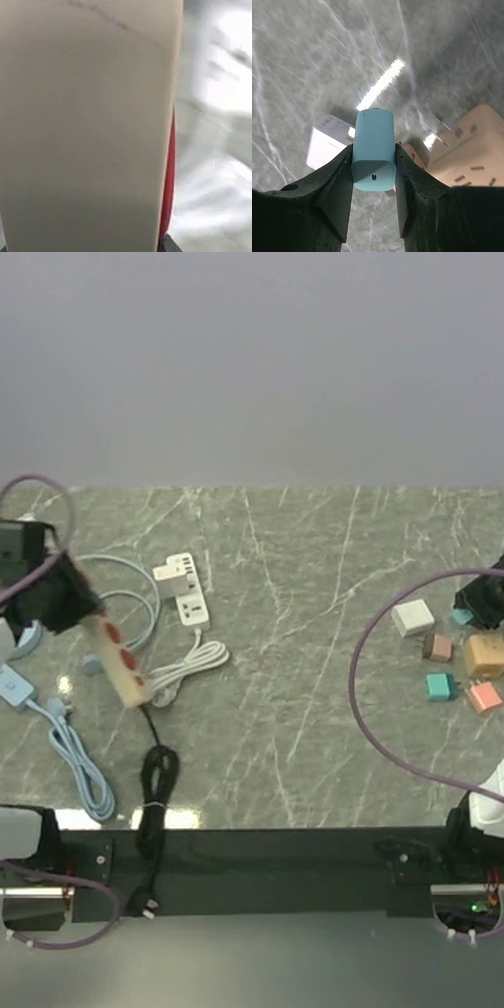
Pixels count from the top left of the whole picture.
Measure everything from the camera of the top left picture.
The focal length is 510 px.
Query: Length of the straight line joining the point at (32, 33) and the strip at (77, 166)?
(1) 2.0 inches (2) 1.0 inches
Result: (2)
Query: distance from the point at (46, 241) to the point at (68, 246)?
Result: 0.2 inches
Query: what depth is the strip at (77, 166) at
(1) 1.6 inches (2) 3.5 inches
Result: (2)
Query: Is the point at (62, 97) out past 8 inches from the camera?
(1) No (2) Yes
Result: (1)
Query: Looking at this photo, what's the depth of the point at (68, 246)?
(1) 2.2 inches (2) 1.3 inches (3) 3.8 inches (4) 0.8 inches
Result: (3)
